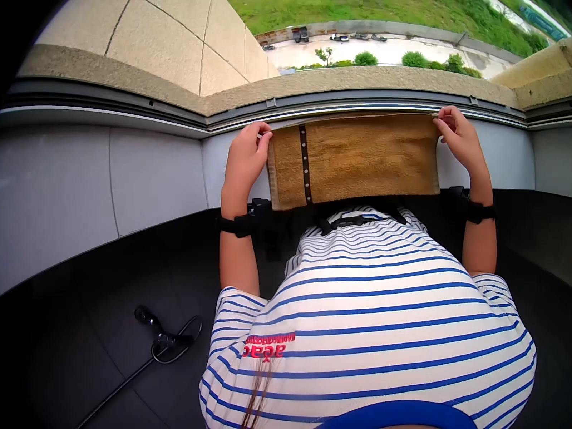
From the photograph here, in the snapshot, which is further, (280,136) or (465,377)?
(280,136)

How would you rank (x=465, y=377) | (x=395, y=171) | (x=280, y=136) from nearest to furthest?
(x=465, y=377) → (x=395, y=171) → (x=280, y=136)

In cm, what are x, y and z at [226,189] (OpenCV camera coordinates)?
(-9.9, -4.2, 35.9)

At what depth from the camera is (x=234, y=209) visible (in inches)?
13.85

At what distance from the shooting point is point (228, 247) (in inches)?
14.44

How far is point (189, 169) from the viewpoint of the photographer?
16.54 inches

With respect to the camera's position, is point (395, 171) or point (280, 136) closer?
point (395, 171)

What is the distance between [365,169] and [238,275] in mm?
293

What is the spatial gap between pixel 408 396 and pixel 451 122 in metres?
0.412

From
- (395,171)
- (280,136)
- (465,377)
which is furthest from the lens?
(280,136)

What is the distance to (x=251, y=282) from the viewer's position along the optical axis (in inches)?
14.99

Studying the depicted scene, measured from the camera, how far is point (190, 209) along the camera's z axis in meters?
0.423

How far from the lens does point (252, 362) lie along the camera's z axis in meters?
0.171

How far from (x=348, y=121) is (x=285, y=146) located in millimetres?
131

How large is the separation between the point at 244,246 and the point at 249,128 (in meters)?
0.203

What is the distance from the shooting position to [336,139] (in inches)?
15.35

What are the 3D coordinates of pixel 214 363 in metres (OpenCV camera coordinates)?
(-0.088, 0.167, 0.201)

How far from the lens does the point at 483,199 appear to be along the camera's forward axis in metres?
0.254

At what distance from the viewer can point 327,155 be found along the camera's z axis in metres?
0.399

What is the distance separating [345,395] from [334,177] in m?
0.348

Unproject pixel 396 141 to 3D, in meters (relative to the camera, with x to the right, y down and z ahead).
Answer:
(0.202, -0.141, 0.359)

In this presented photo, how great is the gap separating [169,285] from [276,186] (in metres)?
0.592

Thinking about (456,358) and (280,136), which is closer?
(456,358)
